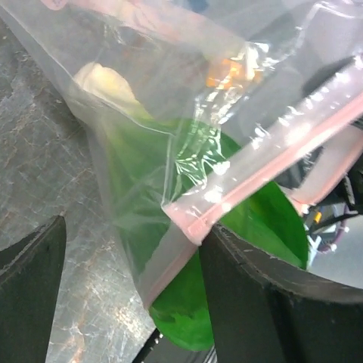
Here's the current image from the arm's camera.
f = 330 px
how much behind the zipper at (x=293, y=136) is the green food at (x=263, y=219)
5.4 centimeters
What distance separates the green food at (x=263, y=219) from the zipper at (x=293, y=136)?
6.4 centimeters
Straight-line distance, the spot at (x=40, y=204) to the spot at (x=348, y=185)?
33.3 centimeters
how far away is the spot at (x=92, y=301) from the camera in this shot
28.0 centimeters
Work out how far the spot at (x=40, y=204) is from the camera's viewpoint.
27.0 centimeters
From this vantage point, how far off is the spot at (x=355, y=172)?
38.2 centimeters
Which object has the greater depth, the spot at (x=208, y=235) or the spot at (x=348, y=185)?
the spot at (x=348, y=185)
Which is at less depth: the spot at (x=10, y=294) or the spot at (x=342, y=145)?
the spot at (x=10, y=294)
